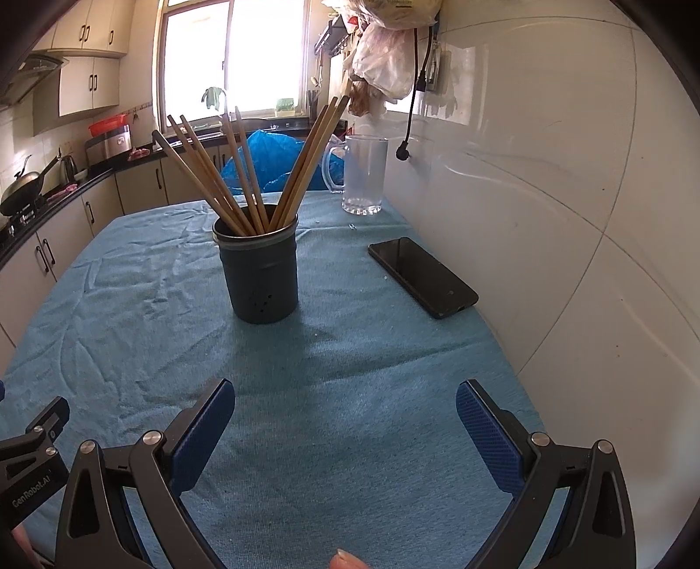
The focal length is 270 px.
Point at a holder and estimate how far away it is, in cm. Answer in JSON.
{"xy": [258, 274], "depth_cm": 23.0}
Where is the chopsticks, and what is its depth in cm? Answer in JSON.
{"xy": [245, 175], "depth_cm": 24.6}
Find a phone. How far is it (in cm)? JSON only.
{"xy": [421, 277], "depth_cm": 33.7}
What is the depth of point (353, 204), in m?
0.498
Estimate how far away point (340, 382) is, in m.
0.225
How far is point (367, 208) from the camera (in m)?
0.498
